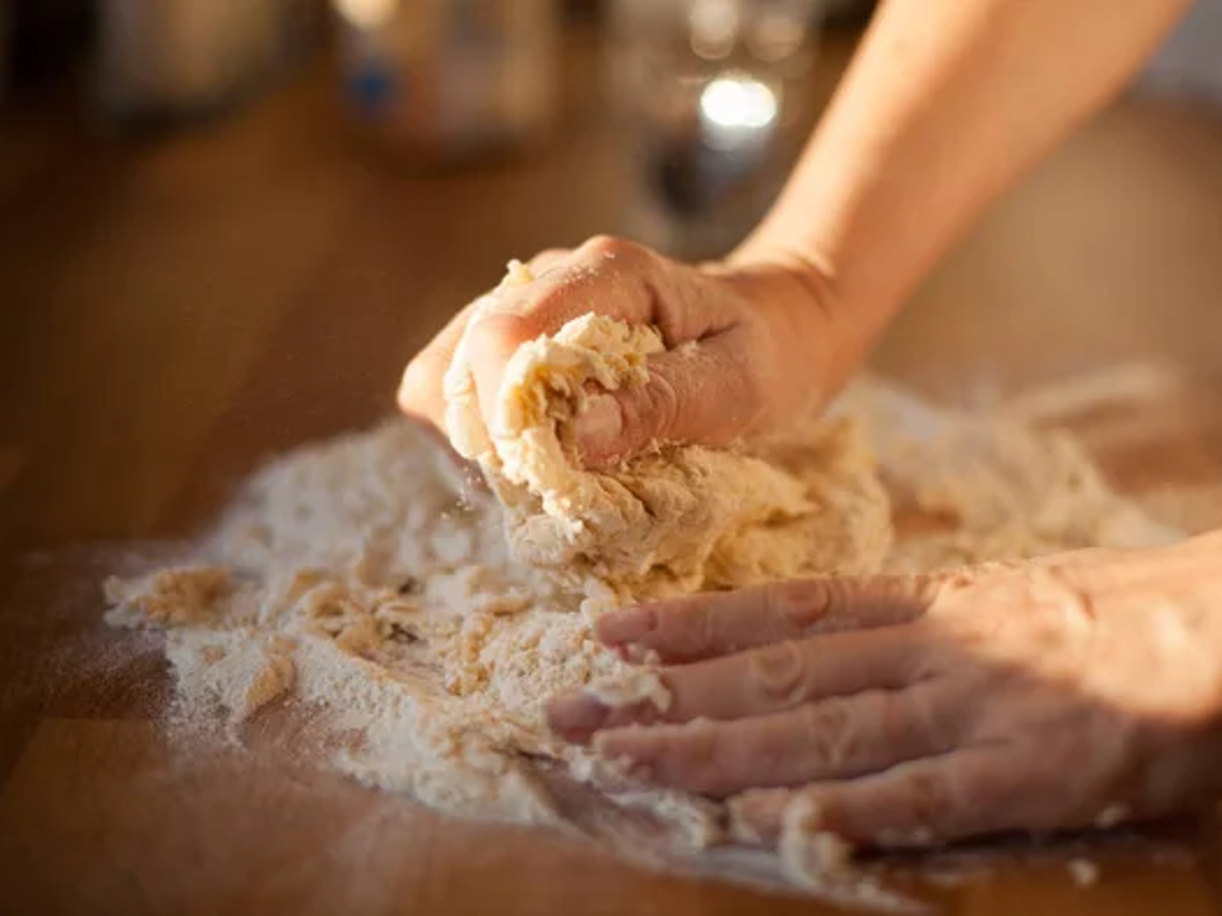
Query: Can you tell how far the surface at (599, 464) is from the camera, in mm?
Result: 603 millimetres
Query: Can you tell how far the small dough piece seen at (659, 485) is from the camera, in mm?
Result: 610 millimetres
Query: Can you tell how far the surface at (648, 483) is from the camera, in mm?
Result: 610 millimetres
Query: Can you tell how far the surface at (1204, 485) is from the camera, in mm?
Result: 760 millimetres
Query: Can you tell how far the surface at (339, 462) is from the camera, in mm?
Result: 703 millimetres
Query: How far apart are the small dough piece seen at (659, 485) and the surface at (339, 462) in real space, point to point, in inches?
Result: 5.4 inches
